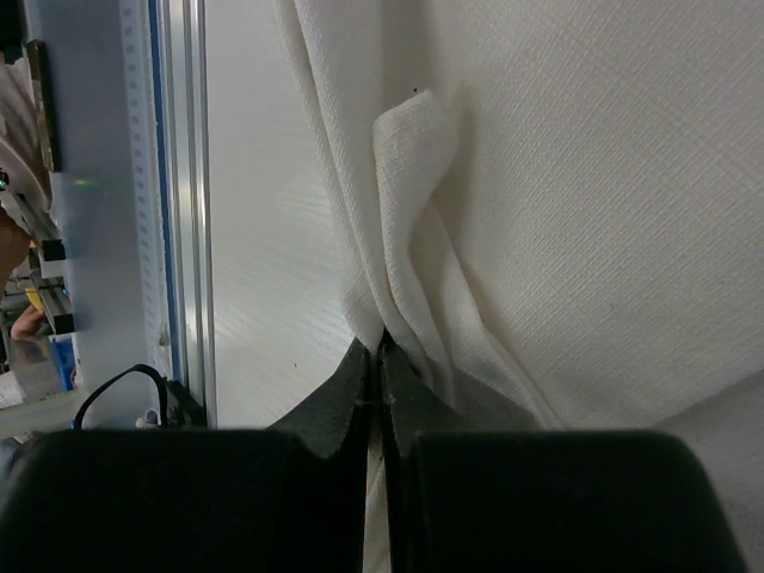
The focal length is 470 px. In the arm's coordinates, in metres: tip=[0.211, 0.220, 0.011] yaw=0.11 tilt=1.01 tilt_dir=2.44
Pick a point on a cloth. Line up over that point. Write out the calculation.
Cloth: pixel (542, 164)
Where the gripper would land: (395, 346)
Error right in the image ≈ 0.050 m
Error up in the image ≈ 0.057 m
Image right, in the arm's axes = (cos(yaw), sin(yaw)) = (cos(0.11), sin(0.11)) = (0.994, 0.110)
Image up, in the arm's axes = (-sin(yaw), cos(yaw)) = (-0.110, 0.994)
Move = error right · image right + error up · image up = 0.050 · (0.994, 0.110) + 0.057 · (-0.110, 0.994) = (0.043, 0.062) m
New position = tip + move = (0.211, 0.220) + (0.043, 0.062) = (0.254, 0.282) m
Distance to move = √(0.043² + 0.062²) = 0.075 m
Lined up before the move (within 0.02 m)? 0.075 ≥ 0.02, so no
